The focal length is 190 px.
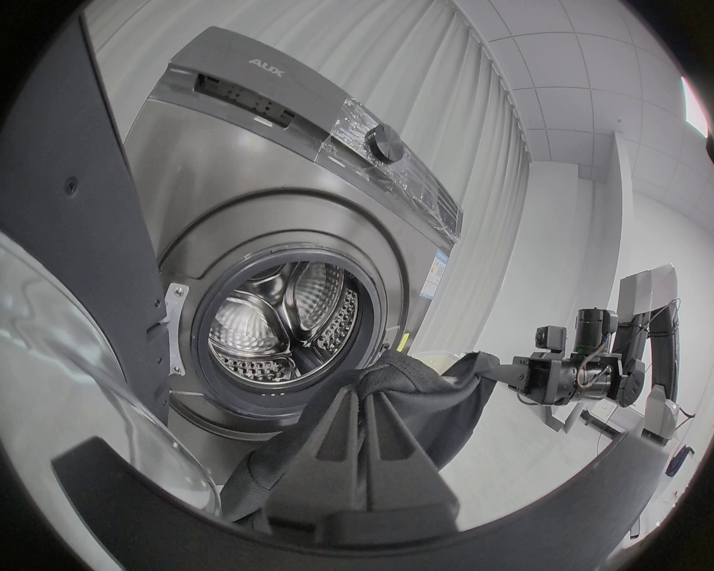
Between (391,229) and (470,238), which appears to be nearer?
(391,229)

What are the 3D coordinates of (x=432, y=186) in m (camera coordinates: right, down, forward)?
(0.151, -0.197, 0.346)

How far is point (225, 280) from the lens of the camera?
0.207 metres

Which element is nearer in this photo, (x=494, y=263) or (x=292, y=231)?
(x=292, y=231)

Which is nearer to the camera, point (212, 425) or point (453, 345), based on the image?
point (212, 425)

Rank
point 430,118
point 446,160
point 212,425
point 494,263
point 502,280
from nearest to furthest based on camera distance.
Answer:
point 212,425, point 430,118, point 446,160, point 494,263, point 502,280

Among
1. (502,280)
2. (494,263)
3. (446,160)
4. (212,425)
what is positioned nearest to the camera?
(212,425)

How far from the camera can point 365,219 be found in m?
0.293

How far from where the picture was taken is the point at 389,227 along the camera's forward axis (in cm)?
31.4

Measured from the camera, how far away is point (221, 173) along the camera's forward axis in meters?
0.164

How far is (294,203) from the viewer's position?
226mm

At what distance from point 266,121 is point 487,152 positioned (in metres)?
1.694

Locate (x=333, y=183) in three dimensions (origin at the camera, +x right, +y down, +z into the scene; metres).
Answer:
(-0.031, -0.135, 0.237)

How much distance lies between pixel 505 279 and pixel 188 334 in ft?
9.011

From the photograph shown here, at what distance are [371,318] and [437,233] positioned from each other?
9.16 inches

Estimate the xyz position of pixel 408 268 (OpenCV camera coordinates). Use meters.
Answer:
(0.102, -0.033, 0.377)

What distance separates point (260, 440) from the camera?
29.8cm

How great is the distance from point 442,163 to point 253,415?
1.291 metres

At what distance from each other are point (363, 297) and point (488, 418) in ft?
4.557

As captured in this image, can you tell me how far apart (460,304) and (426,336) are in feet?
1.510

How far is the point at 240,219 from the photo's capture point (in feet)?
0.643

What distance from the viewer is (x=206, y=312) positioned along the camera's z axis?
0.670 feet

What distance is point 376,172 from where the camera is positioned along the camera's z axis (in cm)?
25.9
